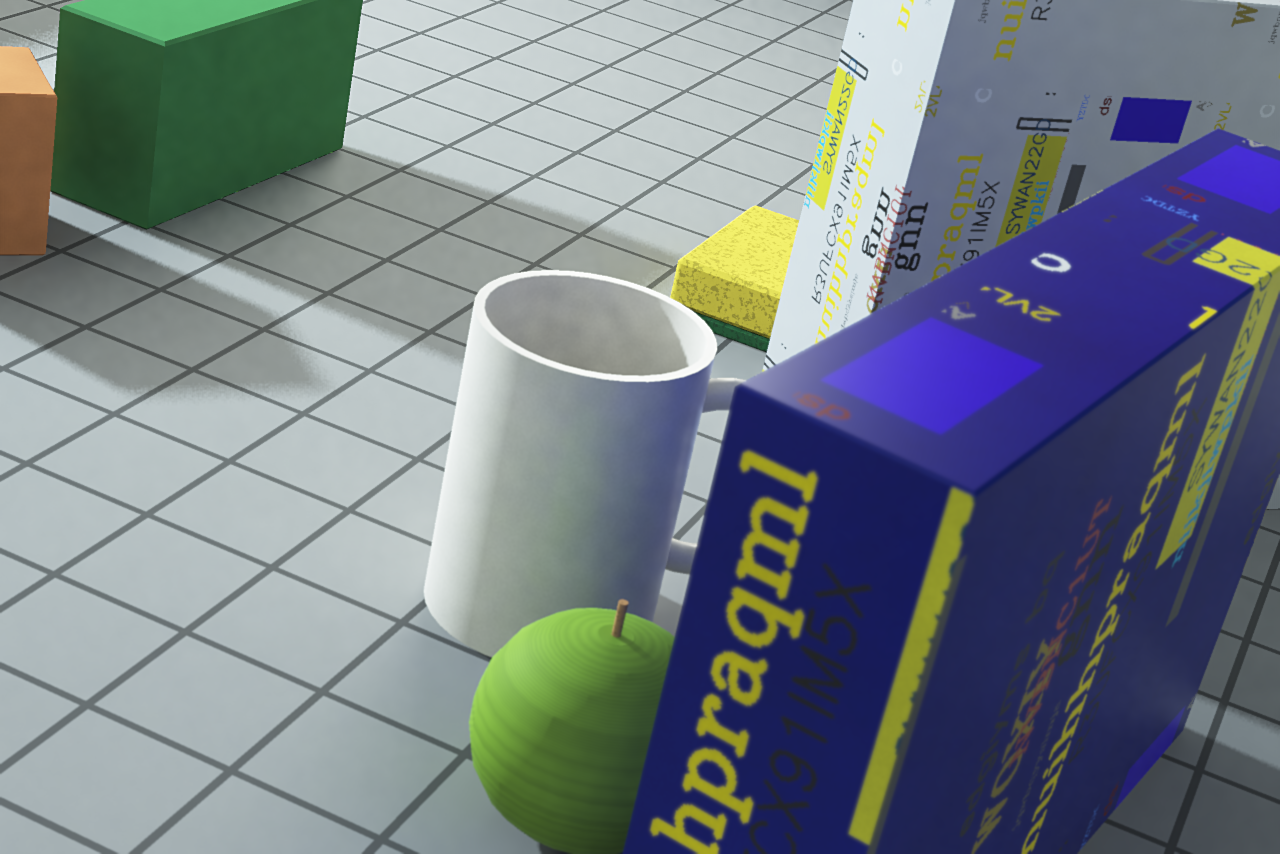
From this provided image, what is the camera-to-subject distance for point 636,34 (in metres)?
1.248

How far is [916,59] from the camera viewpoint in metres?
0.690

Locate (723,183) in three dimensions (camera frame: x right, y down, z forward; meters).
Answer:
(0.041, -0.120, 1.054)

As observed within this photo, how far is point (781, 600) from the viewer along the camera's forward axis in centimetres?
41.5

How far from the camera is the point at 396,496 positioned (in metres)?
0.722

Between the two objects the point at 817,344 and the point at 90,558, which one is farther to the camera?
the point at 90,558

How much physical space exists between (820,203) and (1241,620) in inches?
8.28

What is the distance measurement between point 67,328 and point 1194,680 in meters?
0.415

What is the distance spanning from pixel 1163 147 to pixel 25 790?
1.397 ft

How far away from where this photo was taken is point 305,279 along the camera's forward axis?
86.1 cm

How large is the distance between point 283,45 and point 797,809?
573 mm

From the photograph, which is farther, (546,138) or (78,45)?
(546,138)

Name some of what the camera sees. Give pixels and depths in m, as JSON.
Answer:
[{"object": "mug", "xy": [568, 453], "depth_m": 0.614}]

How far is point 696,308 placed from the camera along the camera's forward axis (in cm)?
89.0

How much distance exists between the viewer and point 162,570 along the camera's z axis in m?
0.655

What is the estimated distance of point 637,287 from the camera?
0.665m

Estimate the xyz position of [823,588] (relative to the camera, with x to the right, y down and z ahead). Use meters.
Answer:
(0.035, 0.031, 0.408)

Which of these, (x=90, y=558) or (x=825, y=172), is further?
(x=825, y=172)
